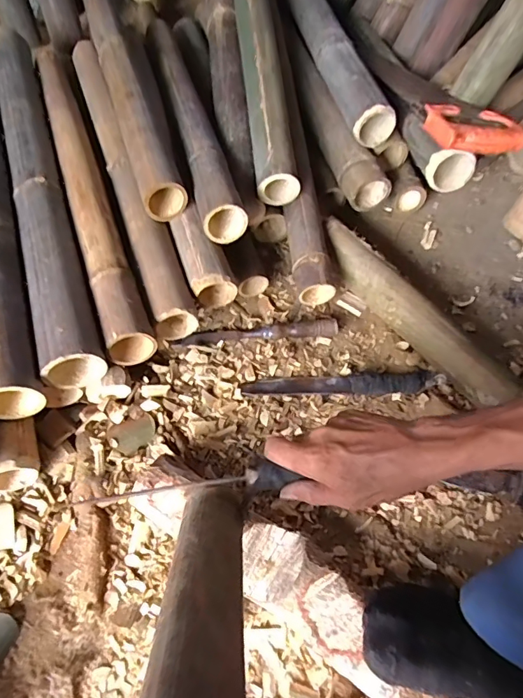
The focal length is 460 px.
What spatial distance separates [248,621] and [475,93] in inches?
33.99

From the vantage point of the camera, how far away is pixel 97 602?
0.477 metres

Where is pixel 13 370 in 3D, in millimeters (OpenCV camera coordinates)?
(-265, 23, 482)

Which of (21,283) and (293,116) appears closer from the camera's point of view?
(21,283)

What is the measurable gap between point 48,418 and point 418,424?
447 millimetres

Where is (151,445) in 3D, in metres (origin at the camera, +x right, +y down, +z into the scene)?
(-0.142, 0.125, 0.583)

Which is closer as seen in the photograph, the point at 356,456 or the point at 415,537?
the point at 356,456

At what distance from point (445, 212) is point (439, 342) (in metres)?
0.322

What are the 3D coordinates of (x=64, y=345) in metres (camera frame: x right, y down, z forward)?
(-0.217, -0.003, 0.499)

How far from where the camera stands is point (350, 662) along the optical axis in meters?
0.435

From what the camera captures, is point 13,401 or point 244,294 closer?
point 13,401

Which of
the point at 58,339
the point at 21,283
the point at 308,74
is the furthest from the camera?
the point at 308,74

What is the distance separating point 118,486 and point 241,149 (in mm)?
523

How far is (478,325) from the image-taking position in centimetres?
72.3

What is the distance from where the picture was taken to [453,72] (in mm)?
904

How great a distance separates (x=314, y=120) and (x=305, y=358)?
437 mm

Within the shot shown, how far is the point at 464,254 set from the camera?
0.801 m

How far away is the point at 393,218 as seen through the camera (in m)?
0.836

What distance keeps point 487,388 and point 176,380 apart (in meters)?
0.407

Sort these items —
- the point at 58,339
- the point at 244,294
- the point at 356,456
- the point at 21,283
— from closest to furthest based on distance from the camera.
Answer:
1. the point at 356,456
2. the point at 58,339
3. the point at 21,283
4. the point at 244,294

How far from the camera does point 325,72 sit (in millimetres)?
828

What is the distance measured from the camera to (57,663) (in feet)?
1.491

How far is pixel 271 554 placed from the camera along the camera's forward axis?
502 mm
